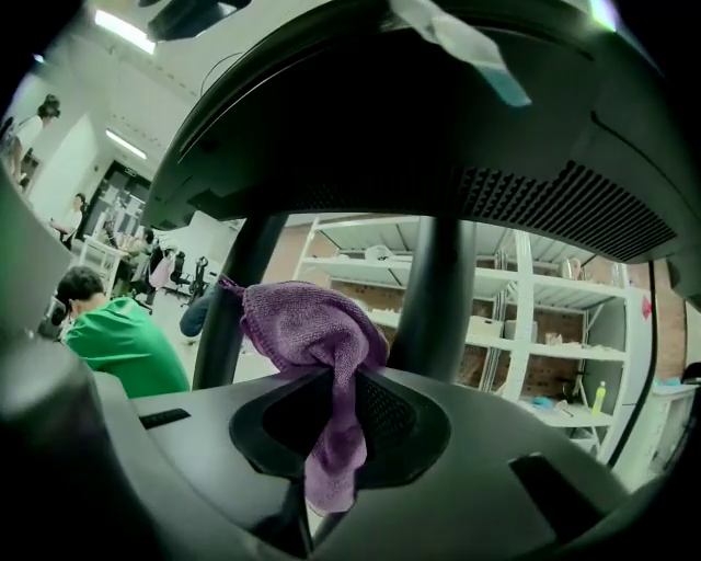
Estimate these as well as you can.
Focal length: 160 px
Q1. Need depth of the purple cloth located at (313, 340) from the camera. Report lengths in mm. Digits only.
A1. 99

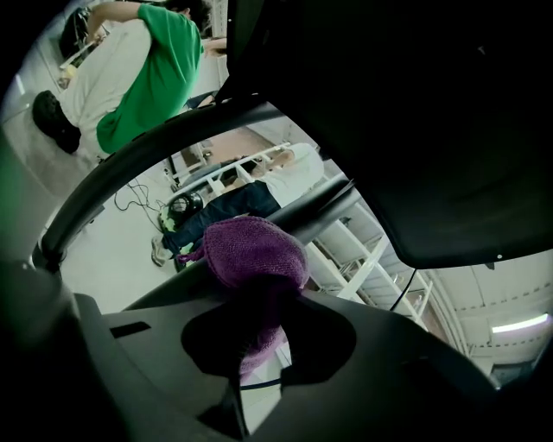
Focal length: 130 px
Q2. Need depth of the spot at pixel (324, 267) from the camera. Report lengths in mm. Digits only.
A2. 1120

